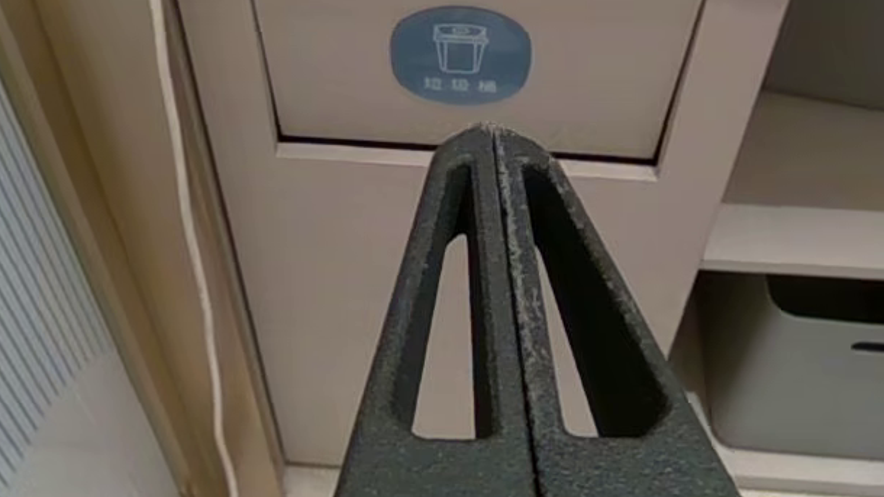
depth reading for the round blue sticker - 67.2 cm
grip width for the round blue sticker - 10.1 cm
